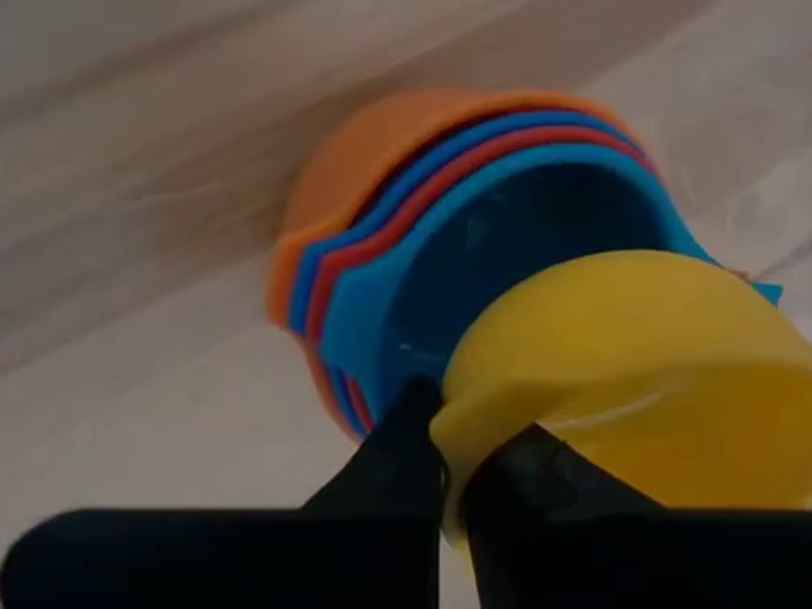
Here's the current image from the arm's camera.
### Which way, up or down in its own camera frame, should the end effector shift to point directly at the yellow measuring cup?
up

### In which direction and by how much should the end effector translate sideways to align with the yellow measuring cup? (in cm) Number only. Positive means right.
2.6

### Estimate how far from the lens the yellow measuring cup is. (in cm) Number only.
8.7

